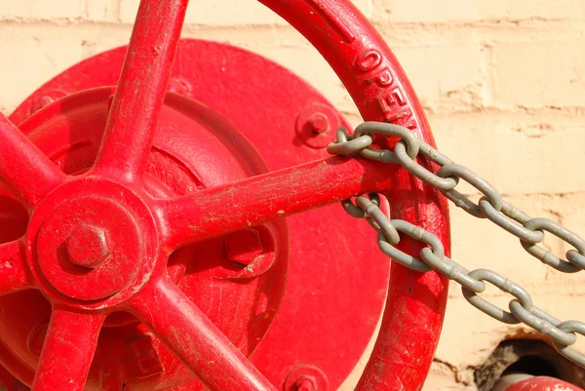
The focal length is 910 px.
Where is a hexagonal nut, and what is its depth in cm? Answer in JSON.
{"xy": [88, 247], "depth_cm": 60.5}
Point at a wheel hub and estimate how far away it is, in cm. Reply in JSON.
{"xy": [93, 240], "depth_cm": 60.5}
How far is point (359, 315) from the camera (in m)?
0.817
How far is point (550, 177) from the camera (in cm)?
90.5
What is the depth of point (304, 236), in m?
0.819
